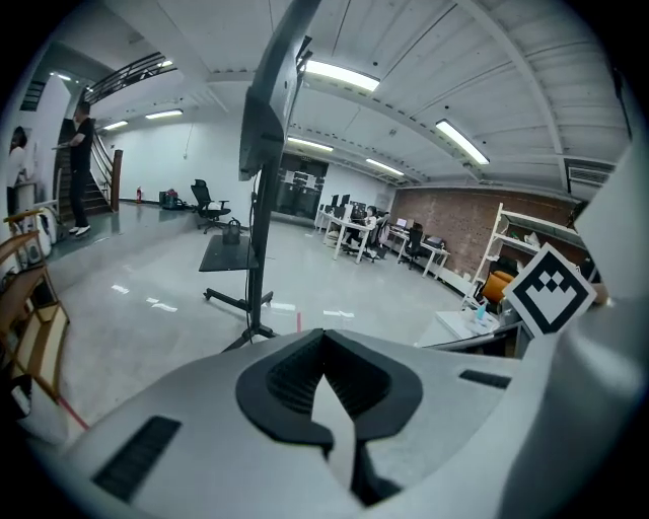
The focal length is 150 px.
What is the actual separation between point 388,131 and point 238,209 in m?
3.747

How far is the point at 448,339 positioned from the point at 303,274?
172.4 cm

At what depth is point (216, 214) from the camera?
2634mm

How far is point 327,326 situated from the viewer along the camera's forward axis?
3.986 feet

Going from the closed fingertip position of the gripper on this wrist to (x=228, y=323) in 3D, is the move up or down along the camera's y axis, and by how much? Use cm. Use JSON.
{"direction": "down", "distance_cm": 42.9}

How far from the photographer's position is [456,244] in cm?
315.8

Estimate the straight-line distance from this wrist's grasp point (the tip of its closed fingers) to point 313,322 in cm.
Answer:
122.6

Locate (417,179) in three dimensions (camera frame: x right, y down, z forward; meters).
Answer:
(3.215, -2.641, 4.368)

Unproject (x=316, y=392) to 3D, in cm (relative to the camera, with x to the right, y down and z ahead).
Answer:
(-3.0, 74.7, 68.0)

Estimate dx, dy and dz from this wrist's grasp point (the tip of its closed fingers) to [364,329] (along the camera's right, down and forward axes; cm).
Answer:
(37.1, 59.8, 116.1)

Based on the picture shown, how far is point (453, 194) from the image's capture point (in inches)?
131.47

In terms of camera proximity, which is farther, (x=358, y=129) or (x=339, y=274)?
(x=358, y=129)

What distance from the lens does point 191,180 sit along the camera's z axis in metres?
2.709

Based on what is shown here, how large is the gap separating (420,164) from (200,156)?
5.757 m

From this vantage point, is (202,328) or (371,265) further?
(371,265)

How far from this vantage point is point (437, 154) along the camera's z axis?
2.668 m

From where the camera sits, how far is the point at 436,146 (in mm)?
2131

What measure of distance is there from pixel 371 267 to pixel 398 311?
150.9 centimetres

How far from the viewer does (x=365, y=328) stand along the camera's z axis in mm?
1290

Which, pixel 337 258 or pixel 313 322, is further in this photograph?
pixel 337 258

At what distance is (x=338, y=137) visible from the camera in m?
3.535

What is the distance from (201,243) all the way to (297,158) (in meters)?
4.707

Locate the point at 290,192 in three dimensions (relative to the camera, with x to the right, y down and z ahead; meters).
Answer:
(-1.209, -2.501, 5.489)

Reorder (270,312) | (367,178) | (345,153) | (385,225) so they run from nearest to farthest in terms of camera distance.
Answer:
(270,312) < (385,225) < (345,153) < (367,178)

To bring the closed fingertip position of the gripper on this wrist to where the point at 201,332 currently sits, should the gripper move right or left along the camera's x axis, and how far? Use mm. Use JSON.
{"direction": "left", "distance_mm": 815}

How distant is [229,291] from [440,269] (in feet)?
14.867

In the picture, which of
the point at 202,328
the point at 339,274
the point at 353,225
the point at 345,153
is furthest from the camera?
the point at 345,153
